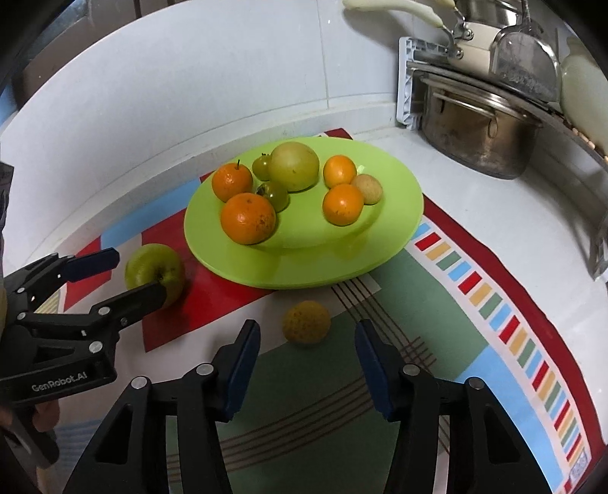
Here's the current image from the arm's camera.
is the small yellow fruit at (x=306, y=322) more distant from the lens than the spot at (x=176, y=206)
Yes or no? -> No.
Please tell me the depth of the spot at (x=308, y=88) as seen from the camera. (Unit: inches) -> About 10 in.
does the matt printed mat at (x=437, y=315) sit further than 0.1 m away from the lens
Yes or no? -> Yes.
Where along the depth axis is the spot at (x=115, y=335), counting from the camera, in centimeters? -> About 8 cm.
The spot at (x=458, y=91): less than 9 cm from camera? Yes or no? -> No.
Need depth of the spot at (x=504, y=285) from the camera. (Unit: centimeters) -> About 14 cm.
